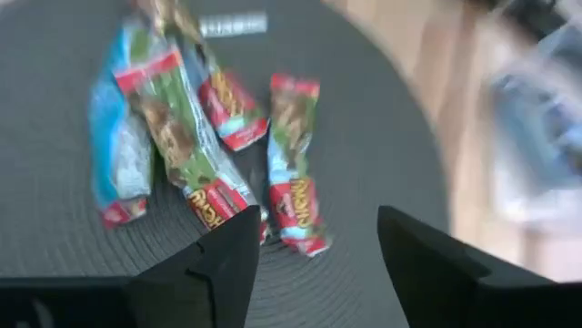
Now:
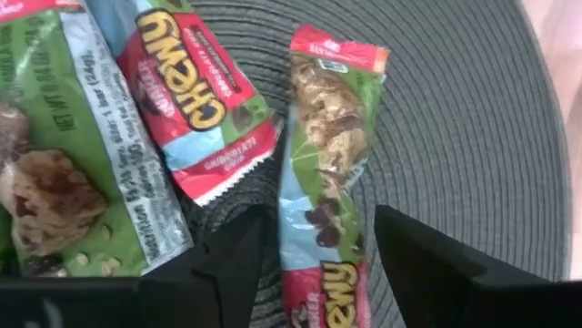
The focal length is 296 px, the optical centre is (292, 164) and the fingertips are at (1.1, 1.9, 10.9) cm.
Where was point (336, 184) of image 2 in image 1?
[294, 143]
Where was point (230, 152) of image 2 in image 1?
[247, 131]
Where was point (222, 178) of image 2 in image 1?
[244, 142]
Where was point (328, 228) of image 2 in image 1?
[291, 163]
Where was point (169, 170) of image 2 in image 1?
[220, 138]
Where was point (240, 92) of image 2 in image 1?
[250, 105]
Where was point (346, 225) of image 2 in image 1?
[300, 161]
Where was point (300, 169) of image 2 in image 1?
[277, 137]
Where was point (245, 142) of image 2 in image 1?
[253, 127]
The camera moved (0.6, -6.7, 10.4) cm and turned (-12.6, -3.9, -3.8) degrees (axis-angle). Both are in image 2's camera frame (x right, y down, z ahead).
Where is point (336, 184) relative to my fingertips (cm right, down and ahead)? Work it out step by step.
Match in image 1: (294, 143)
Lens distortion: small
Corrected for the turn = (294, 143) rotated by (12.6, 3.9, 3.8) degrees = (318, 76)
Shift in y = 76 − 184 = -108 px
Pixels from centre = 76 − 164 = -88 px
Depth = (focal length × move down − pixels from centre × move ahead) ÷ shift = (296 × (-6.7) − (-88) × 10.4) ÷ (-108) = (-1983.2 − (-915.2)) ÷ (-108) = -1068 ÷ (-108) = 9.9 cm
Right of the camera = (x − centre x) × depth ÷ focal length = (336 − 292) × 9.9 ÷ 296 = 1.5 cm
Down from the camera = (y − centre y) × depth ÷ focal length = (184 − 164) × 9.9 ÷ 296 = 0.7 cm
From the fingertips = (right, down, depth) − fingertips = (1.5, 0.7, 9.9) − (1.1, 1.9, 10.9) = (0.4, -1.2, -1.0) cm
Between the fingers? maybe
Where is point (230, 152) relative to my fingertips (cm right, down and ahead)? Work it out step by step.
Match in image 1: (247, 131)
Lens distortion: small
Corrected for the turn = (247, 131) rotated by (12.6, 3.9, 3.8) degrees = (270, 60)
Shift in y = 60 − 152 = -92 px
Pixels from centre = 60 − 164 = -104 px
Depth = (focal length × move down − pixels from centre × move ahead) ÷ shift = (296 × (-6.7) − (-104) × 10.4) ÷ (-92) = (-1983.2 − (-1081.6)) ÷ (-92) = -901.6 ÷ (-92) = 9.8 cm
Right of the camera = (x − centre x) × depth ÷ focal length = (230 − 292) × 9.8 ÷ 296 = -2.1 cm
Down from the camera = (y − centre y) × depth ÷ focal length = (152 − 164) × 9.8 ÷ 296 = -0.4 cm
From the fingertips = (right, down, depth) − fingertips = (-2.1, -0.4, 9.8) − (1.1, 1.9, 10.9) = (-3.2, -2.3, -1.1) cm
Between the fingers? no
